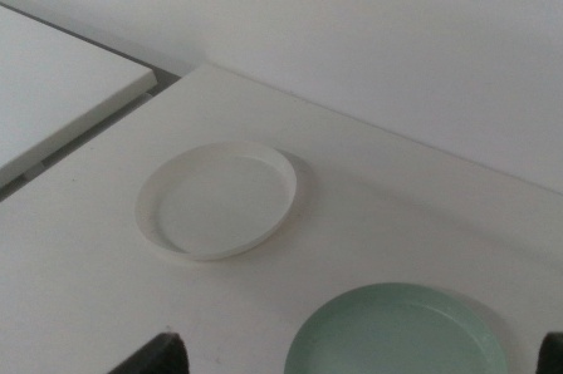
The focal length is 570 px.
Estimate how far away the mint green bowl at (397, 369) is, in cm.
48.7
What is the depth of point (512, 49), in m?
0.542
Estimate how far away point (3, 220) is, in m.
0.674
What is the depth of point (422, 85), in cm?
64.4
